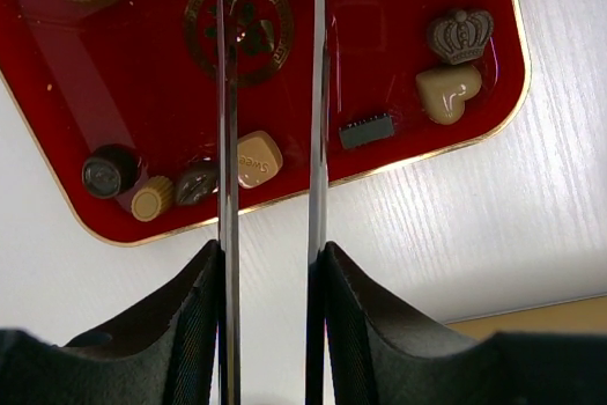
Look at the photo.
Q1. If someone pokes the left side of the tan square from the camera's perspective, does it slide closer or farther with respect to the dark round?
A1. farther

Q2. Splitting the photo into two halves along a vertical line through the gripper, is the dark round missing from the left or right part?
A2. right

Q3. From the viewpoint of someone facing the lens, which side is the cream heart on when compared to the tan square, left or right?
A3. left

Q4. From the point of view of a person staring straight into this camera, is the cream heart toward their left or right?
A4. left

